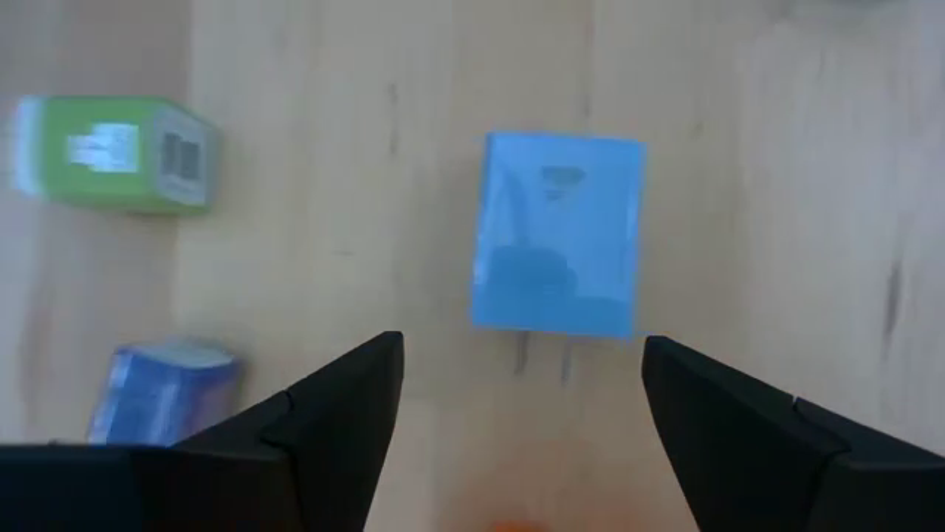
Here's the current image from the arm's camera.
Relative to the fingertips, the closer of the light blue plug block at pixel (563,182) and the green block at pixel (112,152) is the light blue plug block.
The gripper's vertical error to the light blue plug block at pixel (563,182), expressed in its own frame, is 33 mm up.
